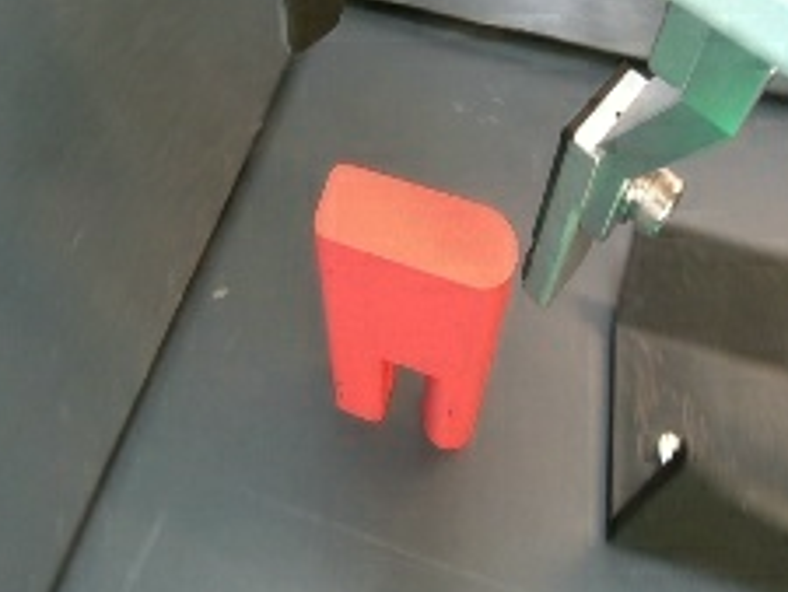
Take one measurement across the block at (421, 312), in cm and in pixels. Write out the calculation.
Actual size: about 6.1 cm
Edges: (321, 285), (500, 334)
Size in the image = sqrt((500 - 321)^2 + (334 - 285)^2) = 186 px
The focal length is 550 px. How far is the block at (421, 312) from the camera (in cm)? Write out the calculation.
Depth = focal length * actual size / size in the image = 550 * 6.1 / 186 = 18.0 cm
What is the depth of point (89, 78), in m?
0.250
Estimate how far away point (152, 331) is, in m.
0.254
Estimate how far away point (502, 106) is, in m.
0.337
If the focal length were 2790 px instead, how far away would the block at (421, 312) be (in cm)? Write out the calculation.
Depth = focal length * actual size / size in the image = 2790 * 6.1 / 186 = 91.5 cm
